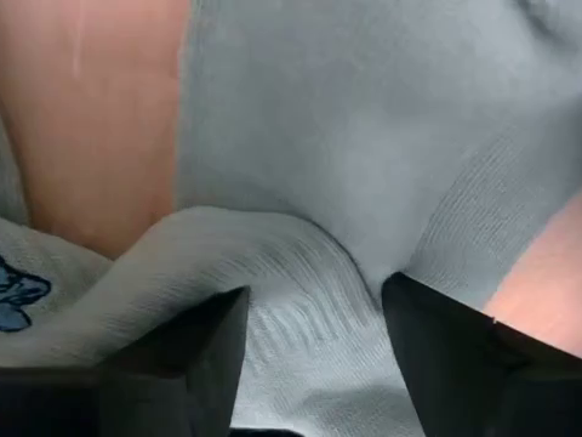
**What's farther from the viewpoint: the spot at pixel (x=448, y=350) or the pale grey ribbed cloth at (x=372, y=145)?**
For the spot at pixel (x=448, y=350) versus the pale grey ribbed cloth at (x=372, y=145), the deeper object is the pale grey ribbed cloth at (x=372, y=145).

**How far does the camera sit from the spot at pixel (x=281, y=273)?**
Relative to the camera, the spot at pixel (x=281, y=273) sits at a depth of 95 mm.

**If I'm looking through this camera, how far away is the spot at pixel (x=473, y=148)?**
The camera sees the spot at pixel (x=473, y=148) at a depth of 98 mm.

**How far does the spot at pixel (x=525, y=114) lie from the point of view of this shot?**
The spot at pixel (x=525, y=114) appears at a camera distance of 94 mm.

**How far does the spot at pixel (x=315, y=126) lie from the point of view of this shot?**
The spot at pixel (x=315, y=126) is at a depth of 88 mm.

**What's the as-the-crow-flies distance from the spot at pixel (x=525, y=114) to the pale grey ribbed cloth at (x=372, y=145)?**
Between the spot at pixel (x=525, y=114) and the pale grey ribbed cloth at (x=372, y=145), the distance is 37 mm.

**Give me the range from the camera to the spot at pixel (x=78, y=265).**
Along the camera's viewing axis, the spot at pixel (x=78, y=265) is 91 mm out.

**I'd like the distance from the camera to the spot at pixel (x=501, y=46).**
Seen from the camera, the spot at pixel (x=501, y=46) lies at a depth of 82 mm.

